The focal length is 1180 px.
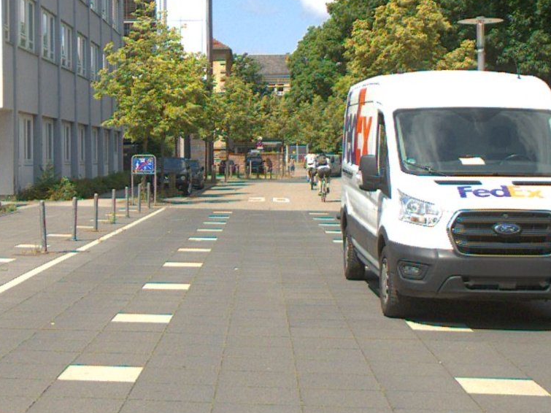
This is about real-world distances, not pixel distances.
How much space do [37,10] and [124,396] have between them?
1588 inches

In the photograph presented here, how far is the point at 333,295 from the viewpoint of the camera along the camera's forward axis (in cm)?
1357

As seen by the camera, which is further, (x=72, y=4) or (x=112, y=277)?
(x=72, y=4)

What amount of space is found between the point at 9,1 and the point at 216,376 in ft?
115

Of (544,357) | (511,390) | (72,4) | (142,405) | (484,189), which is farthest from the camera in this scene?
(72,4)

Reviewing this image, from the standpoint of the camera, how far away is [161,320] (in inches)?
432

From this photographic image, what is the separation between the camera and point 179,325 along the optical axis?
1076cm

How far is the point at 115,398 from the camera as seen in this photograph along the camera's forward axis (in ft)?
24.4

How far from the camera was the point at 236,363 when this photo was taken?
882 cm

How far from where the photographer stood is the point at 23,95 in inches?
1699

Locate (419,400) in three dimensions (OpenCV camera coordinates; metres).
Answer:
(0.90, 1.17, 7.71)

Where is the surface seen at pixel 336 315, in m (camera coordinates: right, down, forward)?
(0.58, 1.00, 11.62)

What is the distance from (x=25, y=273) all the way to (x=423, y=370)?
7565 millimetres

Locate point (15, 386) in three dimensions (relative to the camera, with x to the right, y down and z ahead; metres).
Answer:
(-1.71, 1.14, 7.71)

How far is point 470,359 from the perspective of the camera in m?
9.29

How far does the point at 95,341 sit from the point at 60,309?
2158 mm

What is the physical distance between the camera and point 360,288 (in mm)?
14369

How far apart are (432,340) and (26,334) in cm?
348

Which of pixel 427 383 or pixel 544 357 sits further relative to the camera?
pixel 544 357

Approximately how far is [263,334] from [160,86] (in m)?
30.1

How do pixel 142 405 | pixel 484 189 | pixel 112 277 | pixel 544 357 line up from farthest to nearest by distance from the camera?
pixel 112 277, pixel 484 189, pixel 544 357, pixel 142 405

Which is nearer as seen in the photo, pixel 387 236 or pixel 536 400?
pixel 536 400

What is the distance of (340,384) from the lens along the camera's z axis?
8128 mm
